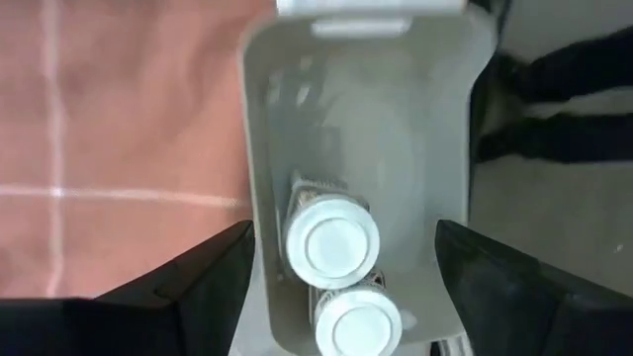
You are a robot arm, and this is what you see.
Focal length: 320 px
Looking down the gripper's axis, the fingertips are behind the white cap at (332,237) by 4 cm.
